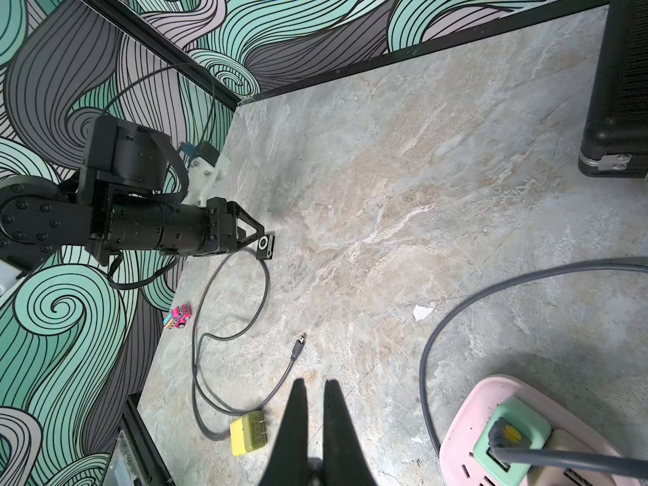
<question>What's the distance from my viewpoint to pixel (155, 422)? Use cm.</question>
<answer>53.2</answer>
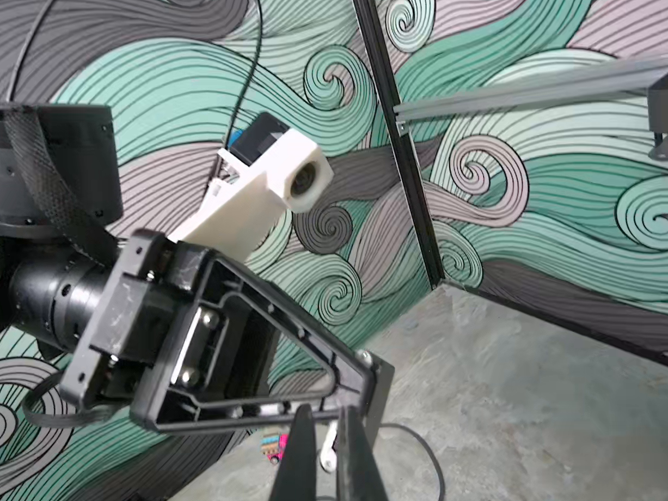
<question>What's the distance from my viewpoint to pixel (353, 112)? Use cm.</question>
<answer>73.7</answer>
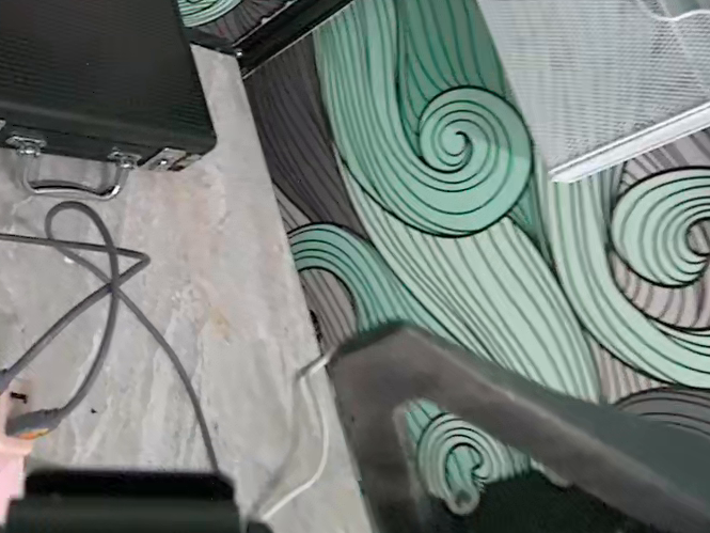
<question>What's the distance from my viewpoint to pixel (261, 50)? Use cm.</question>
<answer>91.0</answer>
